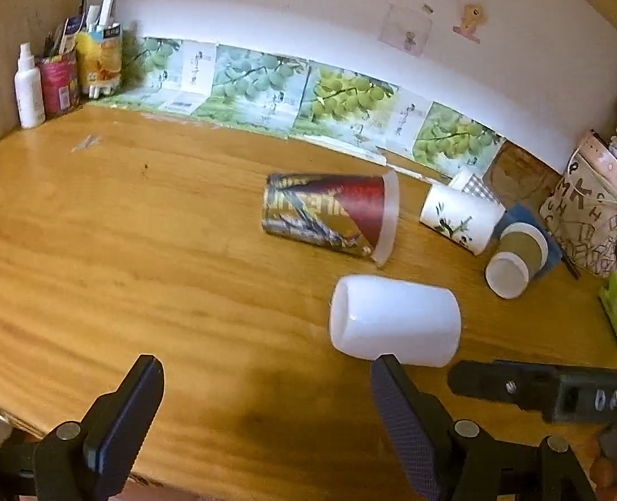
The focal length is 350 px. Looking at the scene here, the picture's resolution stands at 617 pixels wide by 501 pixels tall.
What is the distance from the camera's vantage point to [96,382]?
179 millimetres

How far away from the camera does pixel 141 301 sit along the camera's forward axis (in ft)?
0.767

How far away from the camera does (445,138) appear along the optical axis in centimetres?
54.8

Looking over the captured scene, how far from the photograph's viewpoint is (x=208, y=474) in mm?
164

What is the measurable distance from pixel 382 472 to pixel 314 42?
21.43 inches

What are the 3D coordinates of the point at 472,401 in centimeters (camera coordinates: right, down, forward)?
(14.5, 12.5, 25.0)

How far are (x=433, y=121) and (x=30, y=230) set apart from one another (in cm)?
58.6

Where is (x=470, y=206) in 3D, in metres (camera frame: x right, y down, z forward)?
(0.188, -0.052, 0.365)

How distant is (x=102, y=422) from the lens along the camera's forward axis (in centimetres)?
6.6

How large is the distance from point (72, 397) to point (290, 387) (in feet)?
0.485

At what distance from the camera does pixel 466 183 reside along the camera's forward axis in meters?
0.414

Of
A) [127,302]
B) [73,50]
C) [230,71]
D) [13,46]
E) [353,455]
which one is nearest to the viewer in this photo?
[353,455]

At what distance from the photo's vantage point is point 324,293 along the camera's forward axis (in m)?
0.290

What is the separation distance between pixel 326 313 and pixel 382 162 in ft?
1.007

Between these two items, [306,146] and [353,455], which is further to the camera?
[306,146]

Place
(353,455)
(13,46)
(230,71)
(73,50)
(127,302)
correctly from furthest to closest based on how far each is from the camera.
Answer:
(230,71)
(73,50)
(13,46)
(127,302)
(353,455)

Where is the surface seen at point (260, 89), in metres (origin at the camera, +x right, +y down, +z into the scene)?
(-0.072, -0.269, 0.526)

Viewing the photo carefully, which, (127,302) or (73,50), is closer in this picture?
(127,302)

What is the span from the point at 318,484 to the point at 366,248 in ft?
0.625

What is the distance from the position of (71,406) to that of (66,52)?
0.483 m

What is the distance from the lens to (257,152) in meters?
0.429

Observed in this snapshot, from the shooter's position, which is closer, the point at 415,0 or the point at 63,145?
the point at 63,145

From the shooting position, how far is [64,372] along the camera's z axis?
175 millimetres
